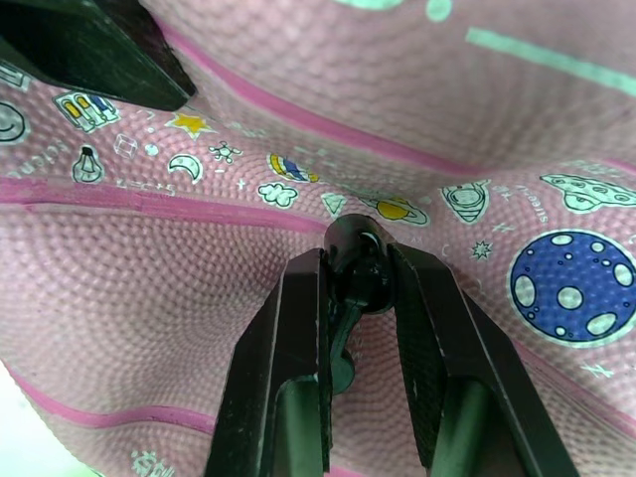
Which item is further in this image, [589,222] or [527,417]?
[589,222]

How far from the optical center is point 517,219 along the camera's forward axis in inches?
3.48

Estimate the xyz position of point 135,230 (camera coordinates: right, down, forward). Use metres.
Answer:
(-0.038, -0.001, 0.080)

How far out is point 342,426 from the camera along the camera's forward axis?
0.093 metres

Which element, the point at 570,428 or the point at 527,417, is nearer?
the point at 527,417

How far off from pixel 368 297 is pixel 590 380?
1.82 inches

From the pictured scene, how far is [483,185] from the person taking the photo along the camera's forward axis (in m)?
0.095

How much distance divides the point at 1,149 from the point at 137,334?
42 mm

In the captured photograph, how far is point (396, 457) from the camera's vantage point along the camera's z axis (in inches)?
3.54

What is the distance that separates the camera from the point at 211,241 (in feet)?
0.304

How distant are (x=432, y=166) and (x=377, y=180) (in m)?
0.019

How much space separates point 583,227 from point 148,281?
0.299 feet

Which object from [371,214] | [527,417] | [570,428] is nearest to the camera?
[527,417]

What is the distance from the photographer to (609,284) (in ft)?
0.248

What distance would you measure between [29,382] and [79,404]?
0.011 meters

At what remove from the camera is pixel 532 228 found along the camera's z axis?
0.281ft

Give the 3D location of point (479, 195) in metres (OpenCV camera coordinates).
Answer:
(0.040, -0.010, 0.096)

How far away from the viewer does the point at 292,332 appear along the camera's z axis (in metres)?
0.066

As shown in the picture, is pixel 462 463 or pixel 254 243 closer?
pixel 462 463

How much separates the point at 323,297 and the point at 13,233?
57 mm

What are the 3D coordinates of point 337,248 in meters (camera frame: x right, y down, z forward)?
(0.004, 0.003, 0.090)

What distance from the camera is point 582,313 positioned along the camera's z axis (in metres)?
0.076

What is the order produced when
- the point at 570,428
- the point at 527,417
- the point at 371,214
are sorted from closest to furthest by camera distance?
the point at 527,417, the point at 570,428, the point at 371,214
